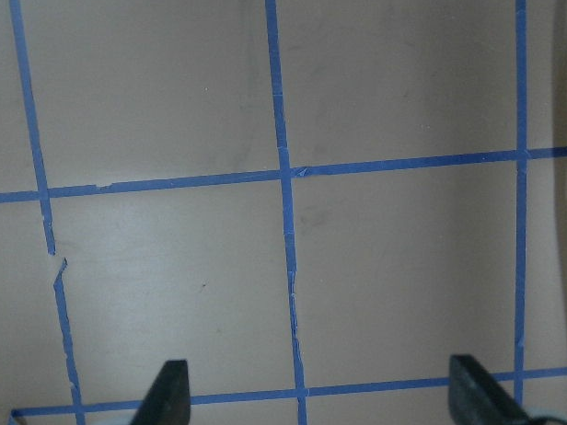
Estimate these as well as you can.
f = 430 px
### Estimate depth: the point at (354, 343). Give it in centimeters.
45.9 cm.

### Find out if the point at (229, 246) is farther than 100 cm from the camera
No.

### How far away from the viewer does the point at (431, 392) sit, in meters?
0.468 m.

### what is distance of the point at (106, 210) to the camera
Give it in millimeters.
434 mm.

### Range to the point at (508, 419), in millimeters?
109 mm.

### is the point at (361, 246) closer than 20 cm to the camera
No.

